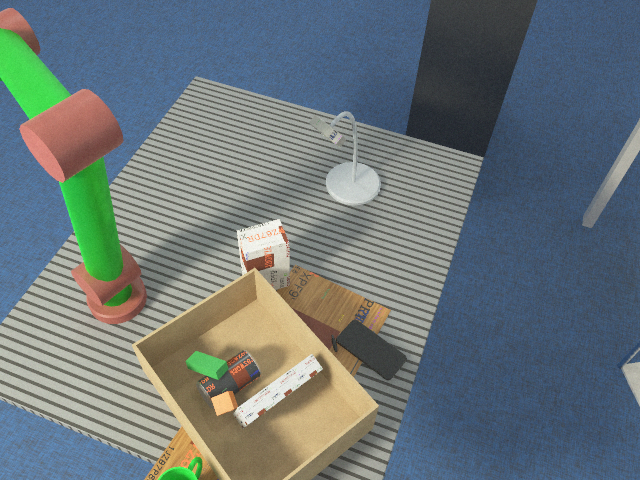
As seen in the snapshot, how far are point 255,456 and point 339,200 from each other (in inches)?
26.89

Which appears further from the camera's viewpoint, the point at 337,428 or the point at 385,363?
the point at 385,363

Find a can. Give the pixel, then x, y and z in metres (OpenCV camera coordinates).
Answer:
(232, 377), at (-0.177, 0.278, 1.269)

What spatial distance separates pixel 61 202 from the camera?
2675 millimetres

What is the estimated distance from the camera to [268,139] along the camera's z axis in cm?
177.3

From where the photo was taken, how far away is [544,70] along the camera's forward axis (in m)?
3.302

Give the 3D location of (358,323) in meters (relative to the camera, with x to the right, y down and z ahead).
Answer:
(0.087, 0.188, 1.417)

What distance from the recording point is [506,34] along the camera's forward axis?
2094mm

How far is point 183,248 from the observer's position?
154.0cm

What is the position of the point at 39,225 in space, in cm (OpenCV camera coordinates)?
(-116.0, -6.0, 259.9)

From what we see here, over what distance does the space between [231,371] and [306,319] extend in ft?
0.759

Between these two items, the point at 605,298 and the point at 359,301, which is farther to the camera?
the point at 605,298

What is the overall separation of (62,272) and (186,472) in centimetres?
62.0

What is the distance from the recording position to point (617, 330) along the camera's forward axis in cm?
238.2

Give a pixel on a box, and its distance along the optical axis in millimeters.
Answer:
[266,252], 1341 millimeters

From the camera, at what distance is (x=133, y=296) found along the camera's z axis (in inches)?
55.66

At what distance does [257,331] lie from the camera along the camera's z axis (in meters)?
1.403

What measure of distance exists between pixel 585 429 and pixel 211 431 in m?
1.454

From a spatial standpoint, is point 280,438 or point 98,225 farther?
point 280,438
